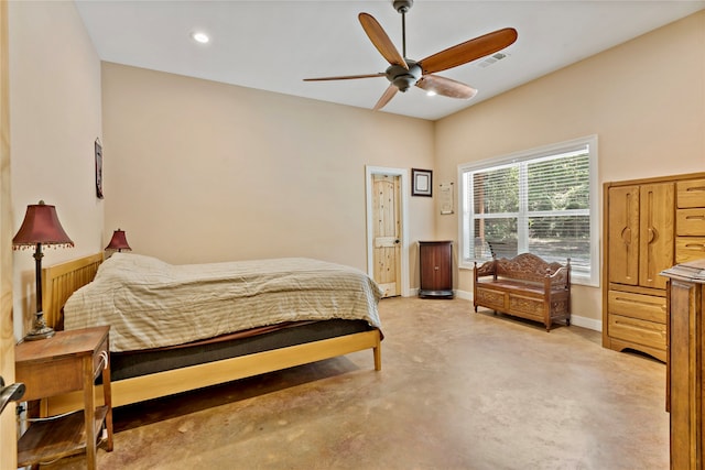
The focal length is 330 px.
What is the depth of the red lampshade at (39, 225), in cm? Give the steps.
Opposite edges: (12, 241), (73, 242)
True size: about 28.7 cm
Apparent size = sqrt((73 - 12)^2 + (242 - 241)^2) = 61 px
Distance from the camera = focal length * true size / apparent size = 330 * 28.7 / 61 = 155.3 cm
